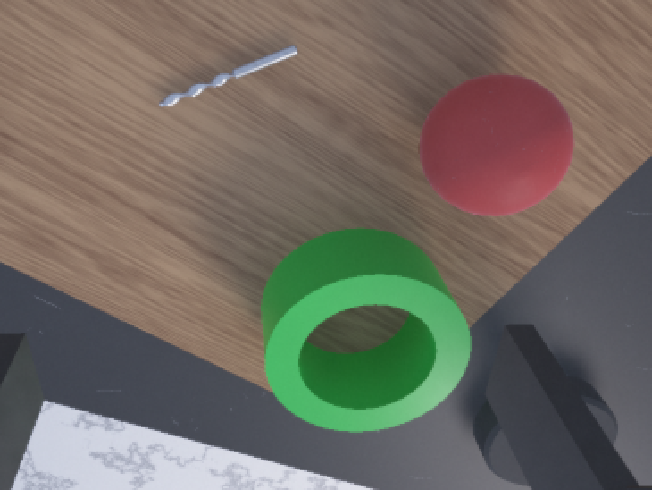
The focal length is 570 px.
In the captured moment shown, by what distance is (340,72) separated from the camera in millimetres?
287

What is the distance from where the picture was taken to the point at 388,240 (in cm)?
33.1

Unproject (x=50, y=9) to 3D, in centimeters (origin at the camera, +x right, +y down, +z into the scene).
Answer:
(-13.1, -11.2, 24.9)

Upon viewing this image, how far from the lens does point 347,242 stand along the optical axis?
0.32m

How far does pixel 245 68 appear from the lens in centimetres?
27.3

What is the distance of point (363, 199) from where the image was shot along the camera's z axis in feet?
1.07

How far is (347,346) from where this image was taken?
382mm

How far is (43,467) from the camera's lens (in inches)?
51.13

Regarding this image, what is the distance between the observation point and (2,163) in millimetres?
283

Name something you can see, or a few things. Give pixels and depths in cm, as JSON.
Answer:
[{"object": "ball", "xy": [497, 145], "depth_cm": 25.2}]
